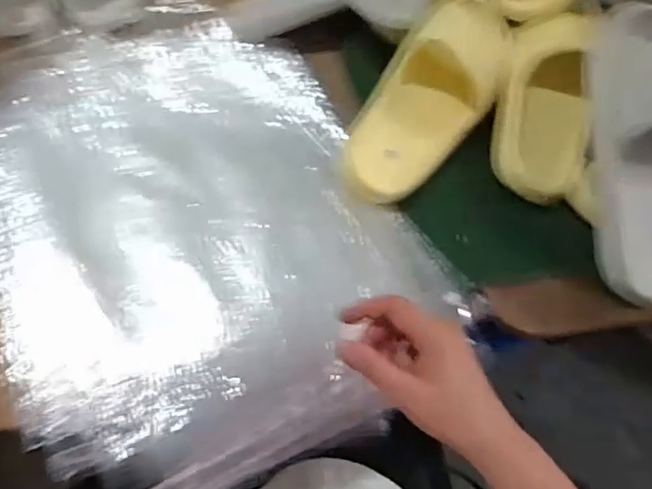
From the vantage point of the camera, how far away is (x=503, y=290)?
21.80 inches

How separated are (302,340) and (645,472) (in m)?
1.172

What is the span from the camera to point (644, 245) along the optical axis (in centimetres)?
55.3

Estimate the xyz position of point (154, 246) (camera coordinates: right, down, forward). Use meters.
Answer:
(-0.162, 0.002, 0.528)

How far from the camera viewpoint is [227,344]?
48.9cm

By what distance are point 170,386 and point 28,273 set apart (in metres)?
0.172

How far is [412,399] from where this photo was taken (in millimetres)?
421

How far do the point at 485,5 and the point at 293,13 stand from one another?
208 millimetres

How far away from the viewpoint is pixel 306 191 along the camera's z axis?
580 mm

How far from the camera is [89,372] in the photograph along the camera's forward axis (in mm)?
462

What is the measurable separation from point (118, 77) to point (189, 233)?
0.702 feet

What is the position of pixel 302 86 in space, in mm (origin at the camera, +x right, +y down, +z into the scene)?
(-29, -173, 634)

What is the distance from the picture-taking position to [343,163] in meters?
0.598

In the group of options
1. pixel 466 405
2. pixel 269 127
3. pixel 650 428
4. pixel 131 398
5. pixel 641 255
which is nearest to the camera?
pixel 466 405

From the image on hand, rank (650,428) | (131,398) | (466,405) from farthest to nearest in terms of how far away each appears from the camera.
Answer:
1. (650,428)
2. (131,398)
3. (466,405)

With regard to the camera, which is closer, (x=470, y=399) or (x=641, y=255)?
(x=470, y=399)

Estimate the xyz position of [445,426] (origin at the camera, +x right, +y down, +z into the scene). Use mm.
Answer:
(81, 127, 416)

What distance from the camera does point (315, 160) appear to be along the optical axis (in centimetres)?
59.5

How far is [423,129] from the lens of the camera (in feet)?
1.923

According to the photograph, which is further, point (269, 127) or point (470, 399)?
point (269, 127)

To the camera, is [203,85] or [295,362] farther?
[203,85]

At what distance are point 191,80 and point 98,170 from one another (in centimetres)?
15.1

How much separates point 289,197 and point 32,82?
31.3cm
